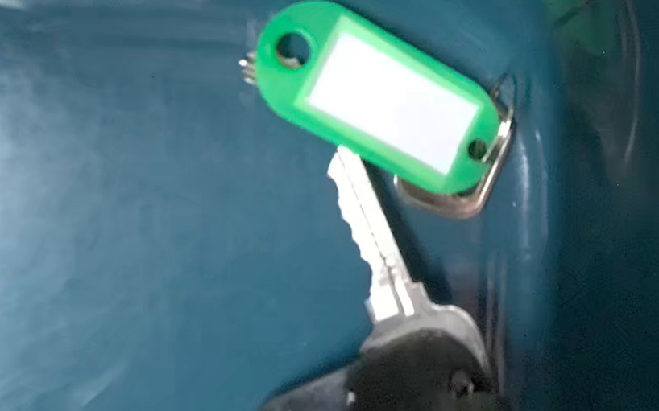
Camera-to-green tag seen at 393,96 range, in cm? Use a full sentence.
The camera is 10.1 cm from the green tag seen at 393,96.
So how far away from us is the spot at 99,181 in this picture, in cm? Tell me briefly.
It's about 10.8 cm away.
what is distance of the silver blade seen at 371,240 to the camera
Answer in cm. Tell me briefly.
The silver blade seen at 371,240 sits about 11.1 cm away.
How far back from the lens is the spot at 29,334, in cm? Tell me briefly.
Somewhere near 11.6 cm.
